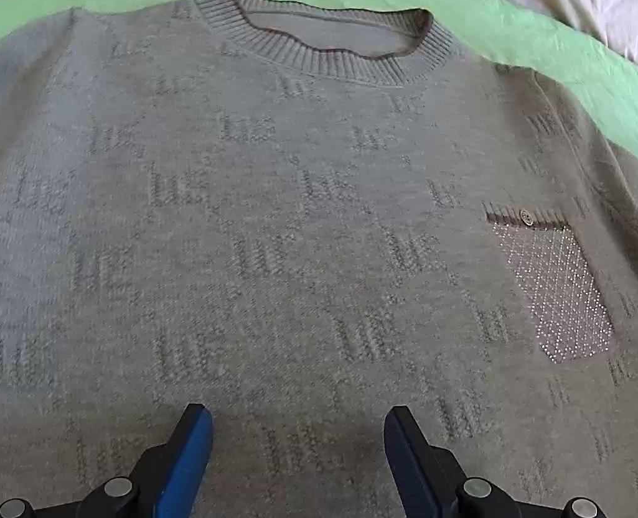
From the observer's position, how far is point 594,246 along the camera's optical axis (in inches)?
7.81

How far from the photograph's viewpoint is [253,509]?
0.339 ft

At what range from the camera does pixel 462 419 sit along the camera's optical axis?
0.131 meters

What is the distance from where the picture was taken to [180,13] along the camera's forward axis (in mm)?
218

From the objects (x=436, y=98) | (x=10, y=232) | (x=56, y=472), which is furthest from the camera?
(x=436, y=98)

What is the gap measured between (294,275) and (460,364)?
0.246ft

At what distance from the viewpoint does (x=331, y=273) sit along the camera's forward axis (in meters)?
0.154

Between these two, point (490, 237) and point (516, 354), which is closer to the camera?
point (516, 354)

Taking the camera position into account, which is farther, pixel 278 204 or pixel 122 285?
pixel 278 204

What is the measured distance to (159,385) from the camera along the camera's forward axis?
0.388ft

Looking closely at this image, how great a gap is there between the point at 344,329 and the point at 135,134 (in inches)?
5.28

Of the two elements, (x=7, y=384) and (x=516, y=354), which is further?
(x=516, y=354)

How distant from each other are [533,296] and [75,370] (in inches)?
7.92

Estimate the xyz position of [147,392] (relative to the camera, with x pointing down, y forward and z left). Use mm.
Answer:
(44, 116, 58)

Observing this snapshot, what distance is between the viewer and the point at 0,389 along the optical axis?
0.099 m

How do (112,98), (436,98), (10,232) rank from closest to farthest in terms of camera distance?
1. (10,232)
2. (112,98)
3. (436,98)

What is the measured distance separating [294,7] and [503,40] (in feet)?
0.720

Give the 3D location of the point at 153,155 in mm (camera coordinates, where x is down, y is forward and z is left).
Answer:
(-50, 164, 75)

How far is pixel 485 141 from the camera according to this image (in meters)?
0.228

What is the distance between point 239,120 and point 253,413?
13.8cm

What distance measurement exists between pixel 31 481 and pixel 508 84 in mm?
392

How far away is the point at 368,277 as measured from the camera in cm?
15.6

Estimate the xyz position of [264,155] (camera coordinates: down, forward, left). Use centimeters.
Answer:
(-5.0, 17.7, 2.5)
